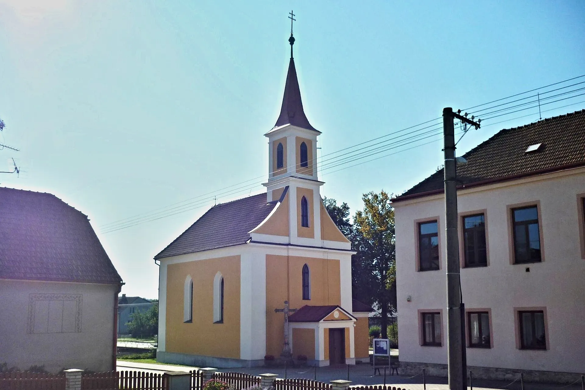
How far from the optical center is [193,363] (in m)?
35.3

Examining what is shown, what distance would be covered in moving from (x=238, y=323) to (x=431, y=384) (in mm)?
14751

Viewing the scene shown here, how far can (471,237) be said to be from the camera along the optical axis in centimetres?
2105

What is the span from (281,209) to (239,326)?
7167 millimetres

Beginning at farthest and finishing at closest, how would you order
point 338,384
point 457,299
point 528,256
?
point 528,256, point 338,384, point 457,299

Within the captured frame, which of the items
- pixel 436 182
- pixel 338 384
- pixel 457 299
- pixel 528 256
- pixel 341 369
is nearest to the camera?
pixel 457 299

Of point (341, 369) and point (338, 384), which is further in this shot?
point (341, 369)

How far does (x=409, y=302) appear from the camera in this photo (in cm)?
2248

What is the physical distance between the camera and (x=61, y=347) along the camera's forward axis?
938 inches

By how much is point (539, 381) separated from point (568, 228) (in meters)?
4.94

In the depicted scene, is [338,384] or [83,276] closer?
[338,384]

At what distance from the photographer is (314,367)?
26.8 meters

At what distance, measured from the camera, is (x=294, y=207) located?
34.8 metres

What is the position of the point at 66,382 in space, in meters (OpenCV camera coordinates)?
(-6.69, 5.55, 17.19)

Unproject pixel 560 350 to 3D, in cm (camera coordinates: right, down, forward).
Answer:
(829, 481, 1797)

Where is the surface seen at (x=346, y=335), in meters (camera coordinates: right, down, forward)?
(3.02, 7.78, 32.25)

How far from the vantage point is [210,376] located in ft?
59.2

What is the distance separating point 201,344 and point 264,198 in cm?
972

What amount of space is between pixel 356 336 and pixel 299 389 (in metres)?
19.1

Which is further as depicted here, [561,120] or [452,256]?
[561,120]

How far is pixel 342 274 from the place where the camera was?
36688 mm

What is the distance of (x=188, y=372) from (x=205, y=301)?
18528 mm

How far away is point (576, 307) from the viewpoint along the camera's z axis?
17.8m
